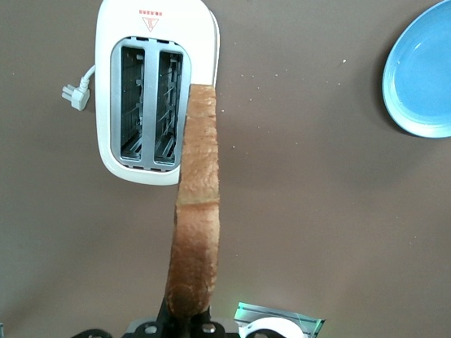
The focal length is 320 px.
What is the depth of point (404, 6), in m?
0.45
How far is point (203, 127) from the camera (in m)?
0.16
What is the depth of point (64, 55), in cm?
49.4
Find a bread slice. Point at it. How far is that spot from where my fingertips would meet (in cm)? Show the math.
Where the fingertips would meet: at (187, 303), depth ≈ 16.4 cm
Bread slice: at (192, 272), depth ≈ 11.9 cm
Forward = object depth - fingertip depth = 11.9 - 16.4 = -4.5 cm
Right of the fingertips ≈ 0.5 cm
Down from the fingertips ≈ -2.9 cm
Distance = √(forward² + right² + down²) = √((-4.5)² + 0.5² + (-2.9)²) = 5.4 cm
